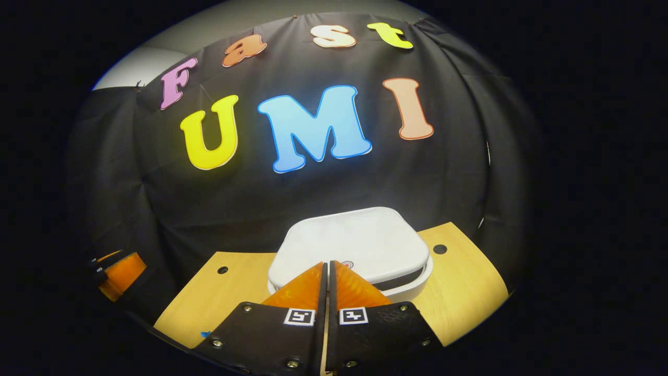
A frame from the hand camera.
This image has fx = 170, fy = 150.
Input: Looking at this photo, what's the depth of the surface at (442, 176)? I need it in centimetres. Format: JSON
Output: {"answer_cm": 53.2}
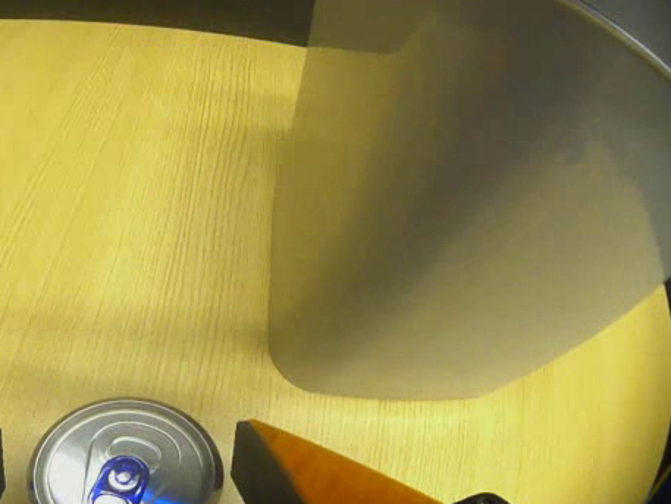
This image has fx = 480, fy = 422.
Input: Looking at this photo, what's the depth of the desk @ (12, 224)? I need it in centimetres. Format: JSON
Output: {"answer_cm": 23.7}
